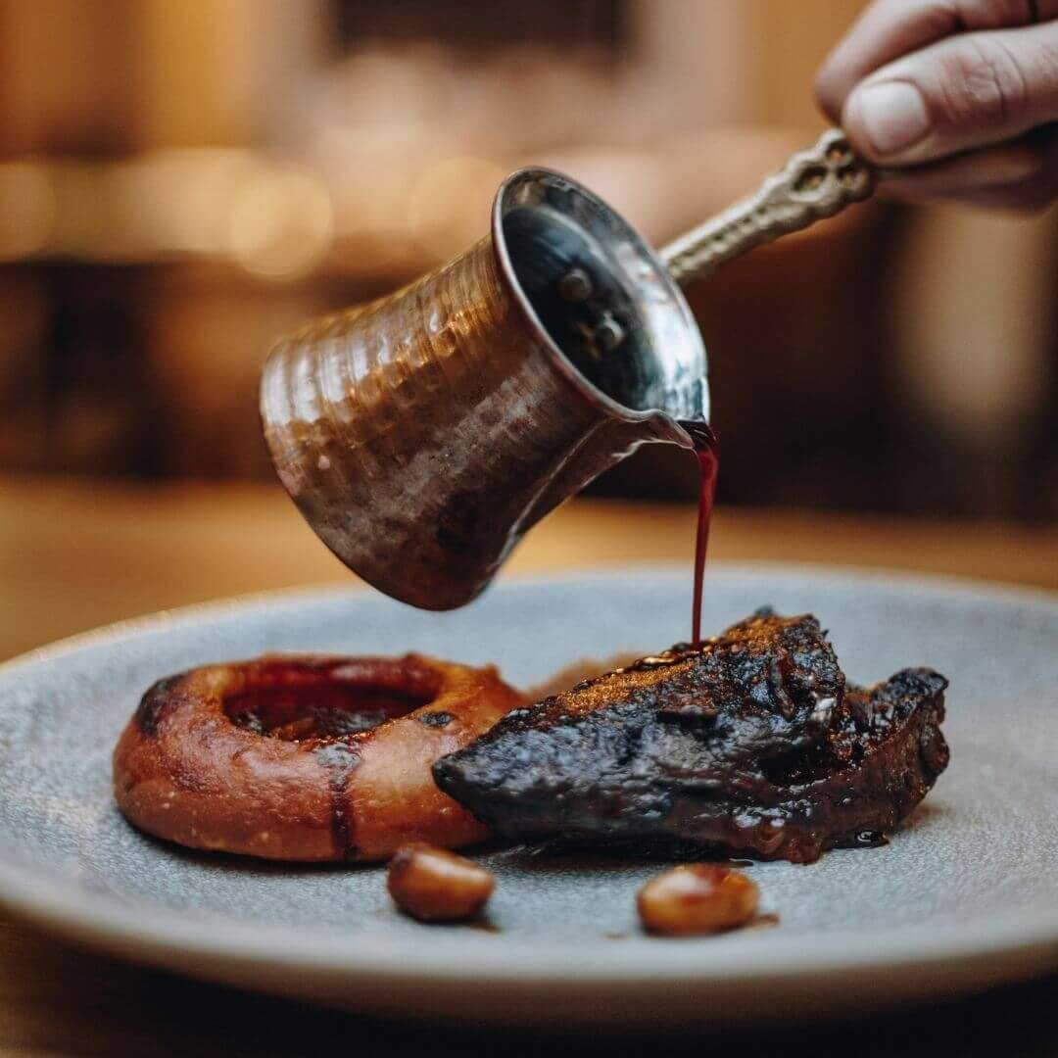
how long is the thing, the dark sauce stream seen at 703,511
It's 4.5 cm long.
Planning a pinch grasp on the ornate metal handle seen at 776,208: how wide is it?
About 1.2 cm, judging by the image.
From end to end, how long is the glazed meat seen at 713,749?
close to 9.3 cm
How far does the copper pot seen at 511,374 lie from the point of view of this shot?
Roughly 37.9 cm from the viewpoint.
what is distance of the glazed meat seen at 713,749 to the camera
Maybe 38.2 cm.
